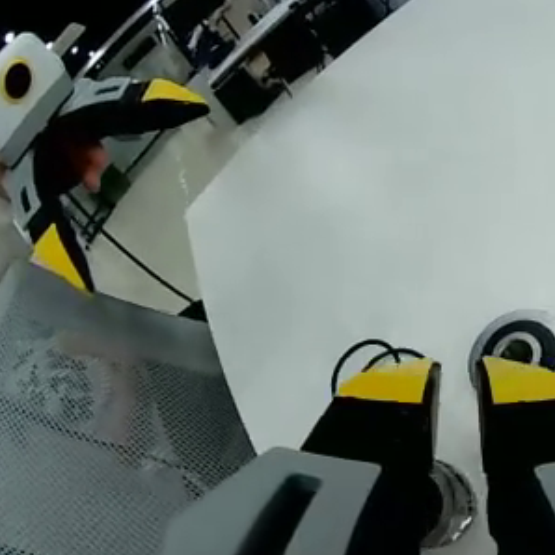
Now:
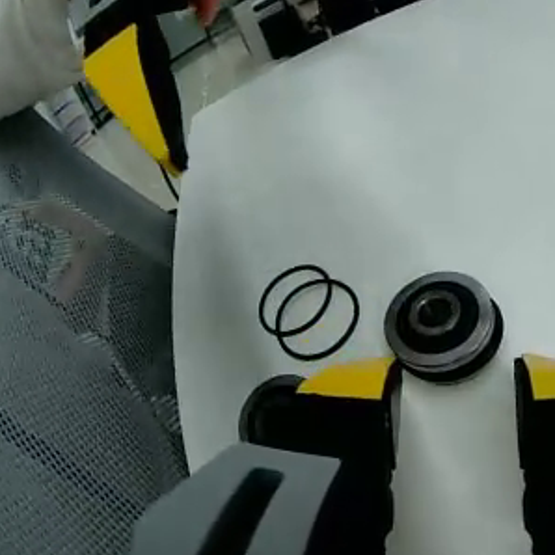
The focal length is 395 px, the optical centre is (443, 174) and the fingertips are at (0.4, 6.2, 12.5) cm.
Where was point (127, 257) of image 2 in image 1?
[173, 380]
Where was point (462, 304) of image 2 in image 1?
[541, 340]
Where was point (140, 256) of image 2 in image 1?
[188, 375]
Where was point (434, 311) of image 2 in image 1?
[515, 353]
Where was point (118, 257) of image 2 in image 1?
[162, 381]
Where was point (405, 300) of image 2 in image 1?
[482, 352]
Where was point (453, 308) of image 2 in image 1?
[532, 346]
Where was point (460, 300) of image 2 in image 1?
[537, 337]
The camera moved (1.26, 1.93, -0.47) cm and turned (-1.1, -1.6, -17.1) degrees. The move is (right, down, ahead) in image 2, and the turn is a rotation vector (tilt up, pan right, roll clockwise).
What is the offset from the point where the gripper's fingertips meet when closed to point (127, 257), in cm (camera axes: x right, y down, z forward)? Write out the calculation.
Same point in image 1: (173, 380)
Lens distortion: too large to triangulate
Estimated depth ≈ 22.4 cm
Right of the camera ≈ -24.0 cm
Down from the camera ≈ 6.3 cm
Offset = (right, down, depth) - fingertips = (-24.0, 6.3, 22.4) - (0.4, 6.2, 12.5) = (-24.4, 0.1, 9.9) cm
Would closing now pinch that exact spot? no
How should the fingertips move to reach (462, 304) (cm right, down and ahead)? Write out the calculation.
Same point in image 1: (541, 340)
Lens distortion: too large to triangulate
Estimated depth ≈ 13.6 cm
Right of the camera ≈ 0.7 cm
Down from the camera ≈ 4.7 cm
Offset = (right, down, depth) - fingertips = (0.7, 4.7, 13.6) - (0.4, 6.2, 12.5) = (0.3, -1.5, 1.1) cm
Would closing now pinch that exact spot? maybe
